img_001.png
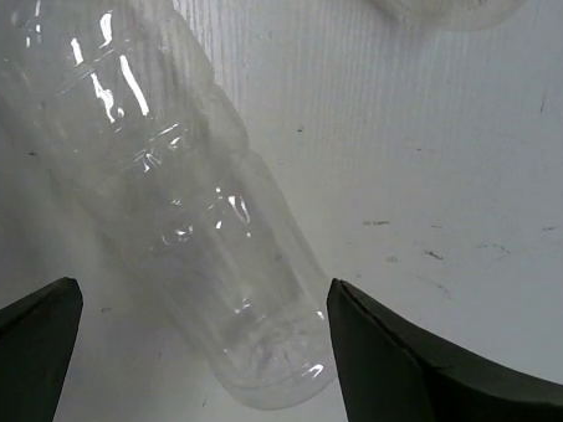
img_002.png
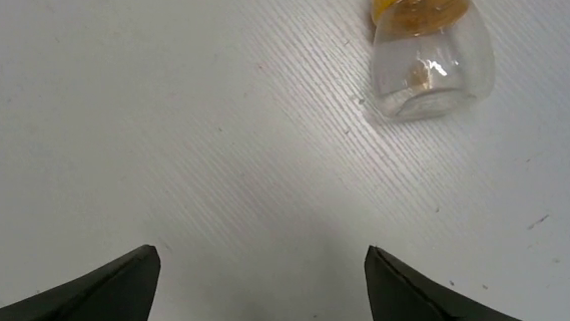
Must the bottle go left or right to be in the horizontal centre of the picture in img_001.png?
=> right
